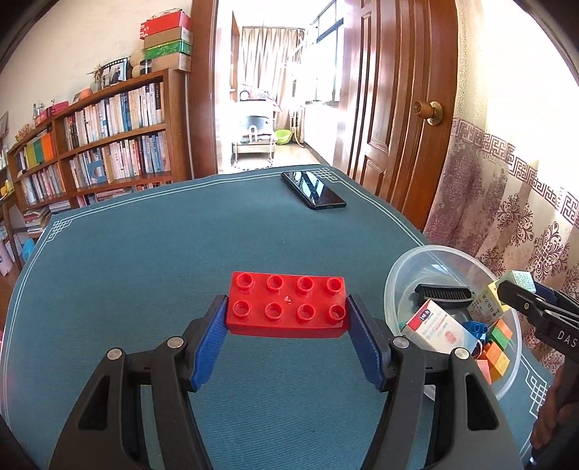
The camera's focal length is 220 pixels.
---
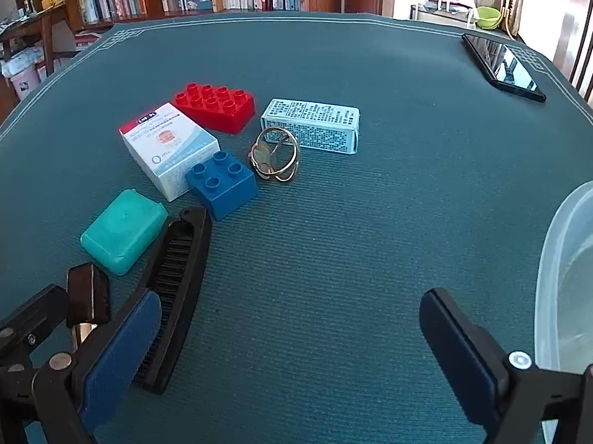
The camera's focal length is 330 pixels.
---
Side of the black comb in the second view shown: left.
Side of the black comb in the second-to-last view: right.
